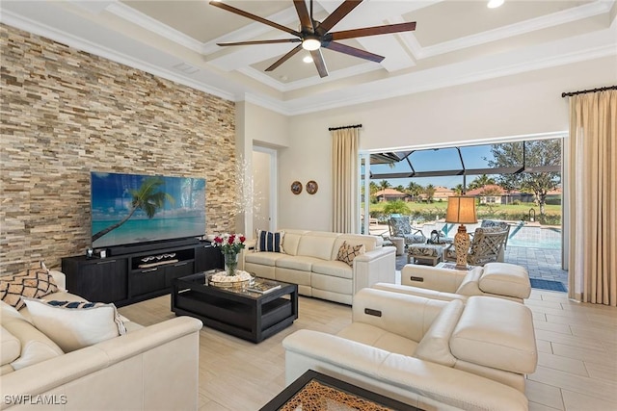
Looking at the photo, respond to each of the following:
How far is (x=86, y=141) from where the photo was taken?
4.05 metres

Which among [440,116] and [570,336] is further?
[440,116]

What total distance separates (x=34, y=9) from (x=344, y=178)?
15.7 feet

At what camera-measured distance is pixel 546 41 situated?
154 inches

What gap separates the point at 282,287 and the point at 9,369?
229 cm

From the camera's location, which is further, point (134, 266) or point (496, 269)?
point (134, 266)

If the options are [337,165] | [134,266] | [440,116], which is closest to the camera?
[134,266]

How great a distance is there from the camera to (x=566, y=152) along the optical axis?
5172 mm

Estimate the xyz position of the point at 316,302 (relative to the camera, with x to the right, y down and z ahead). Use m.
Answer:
(0.11, 1.31, 4.23)

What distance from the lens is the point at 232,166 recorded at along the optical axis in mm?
6105

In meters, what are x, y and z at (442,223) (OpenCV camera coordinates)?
(3.32, 0.45, 7.79)

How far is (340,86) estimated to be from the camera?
219 inches

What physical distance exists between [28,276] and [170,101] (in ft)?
10.4

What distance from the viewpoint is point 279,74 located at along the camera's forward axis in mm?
5641

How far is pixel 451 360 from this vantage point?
4.69ft

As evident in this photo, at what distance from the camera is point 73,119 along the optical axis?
12.9 ft

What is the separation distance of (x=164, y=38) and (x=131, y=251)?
2.86 meters

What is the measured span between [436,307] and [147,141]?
4.50 meters

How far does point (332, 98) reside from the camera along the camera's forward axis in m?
6.09

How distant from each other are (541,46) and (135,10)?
5015mm

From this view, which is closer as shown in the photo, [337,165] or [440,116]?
[440,116]

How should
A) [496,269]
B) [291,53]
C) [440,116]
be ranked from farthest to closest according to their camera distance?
[440,116]
[291,53]
[496,269]

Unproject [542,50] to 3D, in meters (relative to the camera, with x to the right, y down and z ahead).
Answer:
(3.04, -2.02, 4.11)
